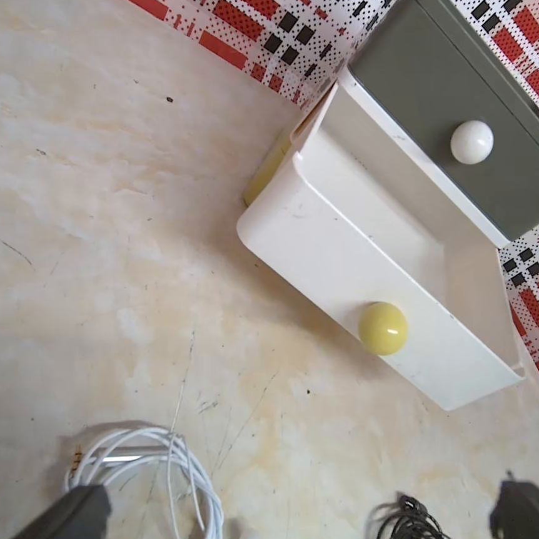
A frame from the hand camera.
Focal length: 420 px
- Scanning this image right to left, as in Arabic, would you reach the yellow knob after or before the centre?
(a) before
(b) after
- (a)
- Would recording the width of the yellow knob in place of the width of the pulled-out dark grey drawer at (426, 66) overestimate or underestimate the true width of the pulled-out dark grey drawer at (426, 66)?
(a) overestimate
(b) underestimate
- (b)
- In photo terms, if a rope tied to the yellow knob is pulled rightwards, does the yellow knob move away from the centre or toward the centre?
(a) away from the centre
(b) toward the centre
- (a)
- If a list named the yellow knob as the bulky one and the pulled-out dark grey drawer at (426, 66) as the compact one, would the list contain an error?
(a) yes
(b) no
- (a)
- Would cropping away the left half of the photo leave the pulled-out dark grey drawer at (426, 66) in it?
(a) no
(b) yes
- (b)
